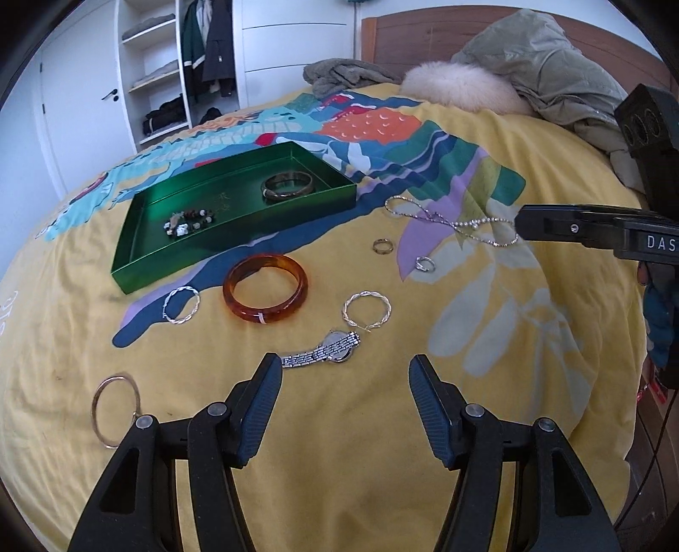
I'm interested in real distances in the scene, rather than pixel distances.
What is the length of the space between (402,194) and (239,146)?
15.60 inches

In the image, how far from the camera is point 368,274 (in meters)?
0.24

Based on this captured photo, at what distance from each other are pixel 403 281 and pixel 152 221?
1.203 ft

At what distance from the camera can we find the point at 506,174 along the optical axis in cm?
27.9

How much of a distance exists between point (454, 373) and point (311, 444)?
0.359ft

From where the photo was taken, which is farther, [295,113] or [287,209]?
[295,113]

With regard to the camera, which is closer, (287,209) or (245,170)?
(287,209)

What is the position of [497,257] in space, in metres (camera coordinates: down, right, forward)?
(-0.033, 0.158, 0.239)

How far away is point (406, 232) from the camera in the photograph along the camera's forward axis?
10.79 inches

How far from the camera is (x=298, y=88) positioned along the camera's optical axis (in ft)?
4.03

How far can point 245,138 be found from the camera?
1.635 ft

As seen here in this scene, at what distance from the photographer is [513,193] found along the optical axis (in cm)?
26.8

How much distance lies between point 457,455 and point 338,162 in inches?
15.91

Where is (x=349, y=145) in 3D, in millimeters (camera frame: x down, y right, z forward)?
(-252, 7, 407)

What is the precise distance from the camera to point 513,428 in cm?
6.5

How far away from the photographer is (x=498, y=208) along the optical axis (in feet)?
0.90

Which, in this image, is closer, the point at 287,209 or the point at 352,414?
the point at 352,414
